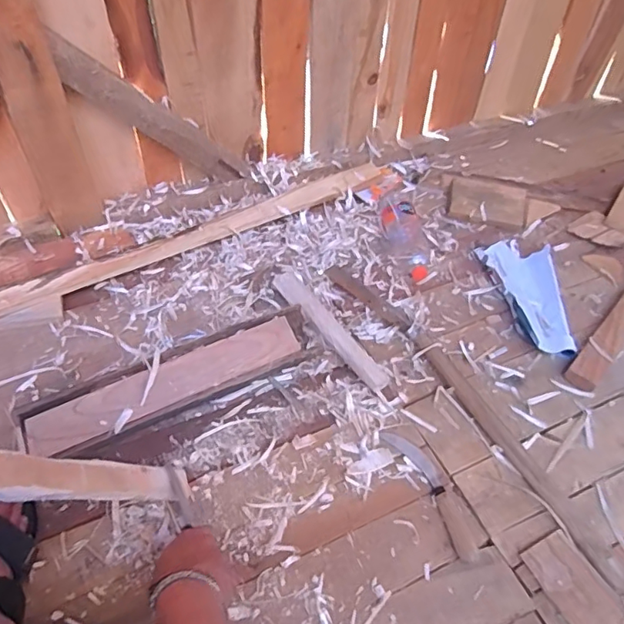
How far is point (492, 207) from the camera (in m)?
1.08
